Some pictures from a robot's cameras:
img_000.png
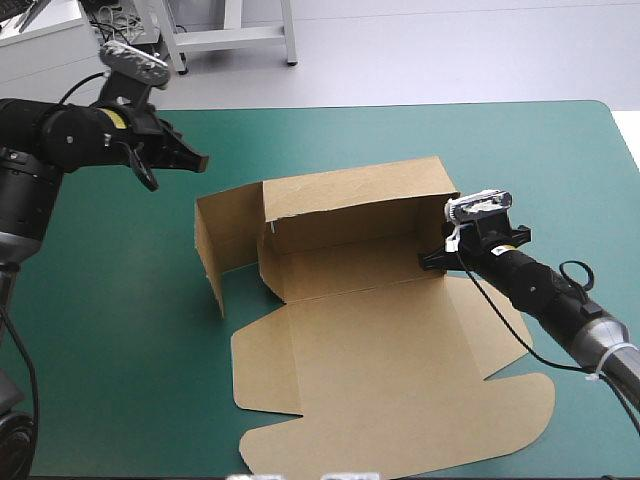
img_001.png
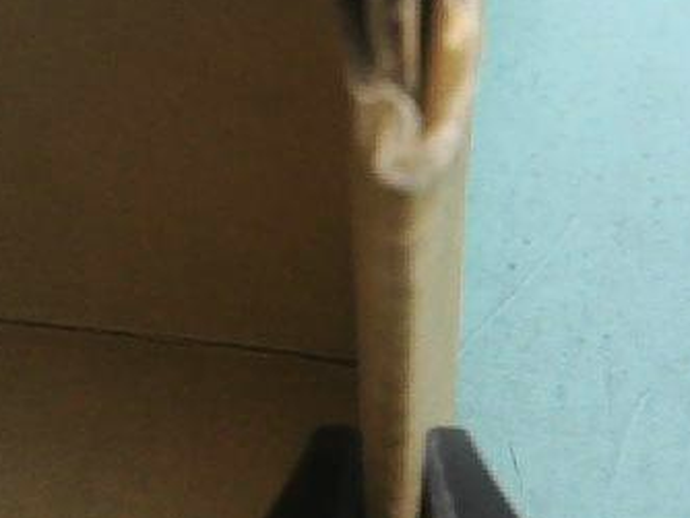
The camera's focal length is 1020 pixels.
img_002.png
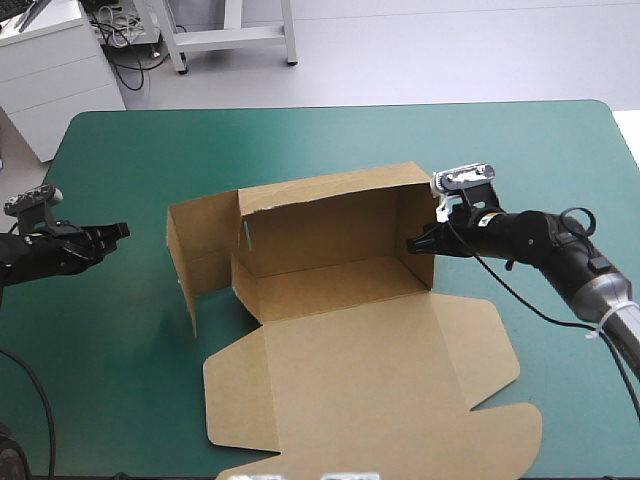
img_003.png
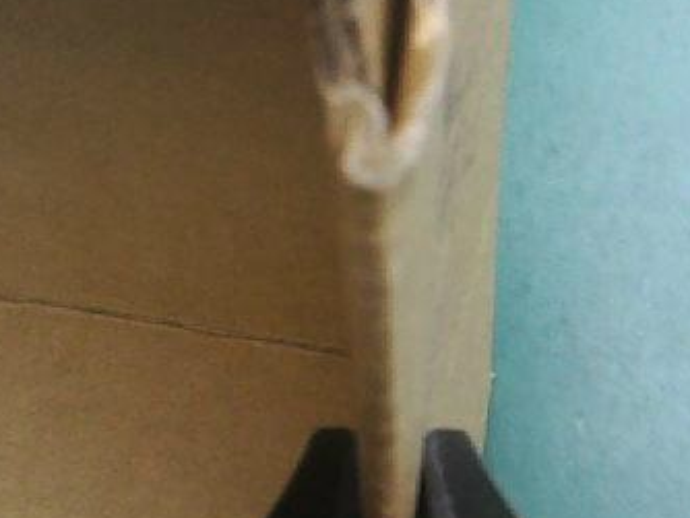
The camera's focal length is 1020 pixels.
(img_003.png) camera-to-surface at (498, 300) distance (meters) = 0.265
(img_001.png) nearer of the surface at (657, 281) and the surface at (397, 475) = surface at (397, 475)
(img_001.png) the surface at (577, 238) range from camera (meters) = 0.279
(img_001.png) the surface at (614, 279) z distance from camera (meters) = 0.271
